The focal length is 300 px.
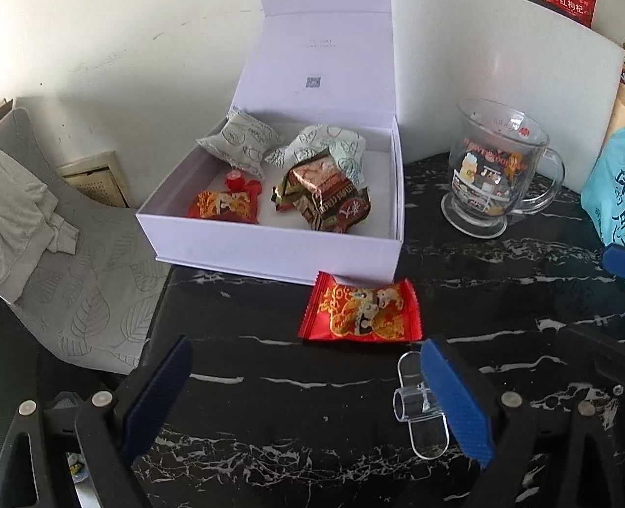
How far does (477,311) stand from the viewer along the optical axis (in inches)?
8.60

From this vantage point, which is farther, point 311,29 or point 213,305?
point 311,29

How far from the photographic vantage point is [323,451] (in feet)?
0.524

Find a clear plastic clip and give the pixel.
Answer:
[416, 404]

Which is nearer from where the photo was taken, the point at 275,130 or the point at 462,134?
the point at 462,134

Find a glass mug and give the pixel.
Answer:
(494,179)

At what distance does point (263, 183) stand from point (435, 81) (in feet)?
0.790

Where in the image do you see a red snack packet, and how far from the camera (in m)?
(362, 311), 0.206 m

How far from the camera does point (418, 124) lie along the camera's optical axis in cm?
32.7

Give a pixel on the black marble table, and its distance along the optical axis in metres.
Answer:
(269, 399), 0.185 metres

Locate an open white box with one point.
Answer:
[269,253]

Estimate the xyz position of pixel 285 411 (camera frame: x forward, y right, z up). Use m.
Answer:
(0.180, -0.018, -0.104)

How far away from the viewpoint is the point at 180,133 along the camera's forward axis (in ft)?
2.188

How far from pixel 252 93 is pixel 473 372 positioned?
0.412 metres

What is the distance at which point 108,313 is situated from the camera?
55.1 centimetres

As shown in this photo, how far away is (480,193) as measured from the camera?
23.3cm

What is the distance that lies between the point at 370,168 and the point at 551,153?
0.698 ft

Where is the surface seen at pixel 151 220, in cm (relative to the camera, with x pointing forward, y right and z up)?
(22.9, -13.7, 2.8)

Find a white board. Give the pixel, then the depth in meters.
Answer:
(504, 52), 0.256 meters

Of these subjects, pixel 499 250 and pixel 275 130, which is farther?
pixel 275 130

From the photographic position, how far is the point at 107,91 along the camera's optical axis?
554 millimetres

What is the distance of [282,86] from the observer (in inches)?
14.31

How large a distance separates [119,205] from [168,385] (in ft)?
3.086
